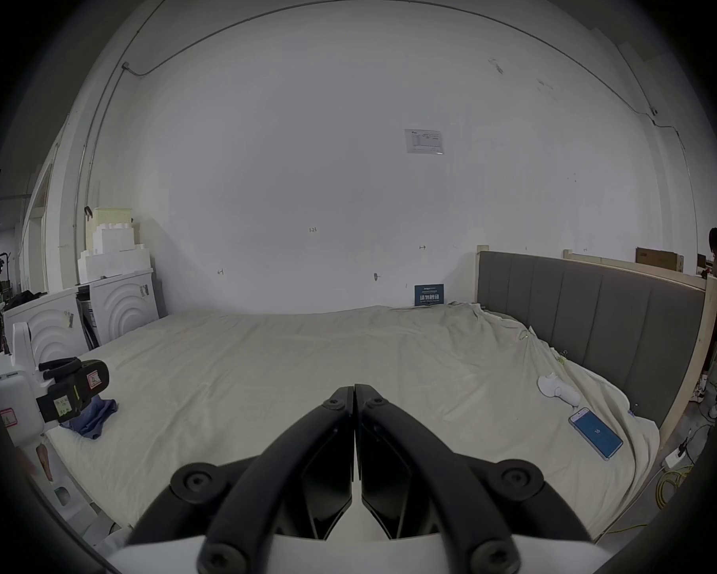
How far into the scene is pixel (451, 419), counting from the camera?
39.5 centimeters

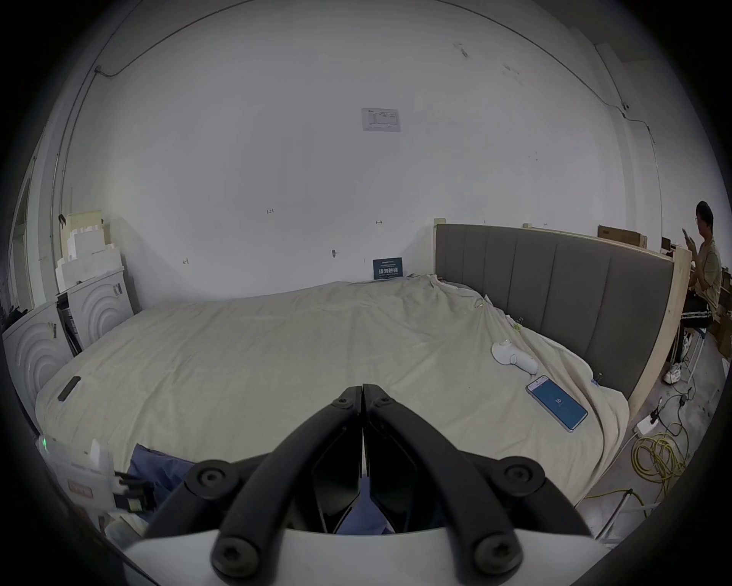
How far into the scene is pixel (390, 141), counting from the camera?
106.9 centimeters

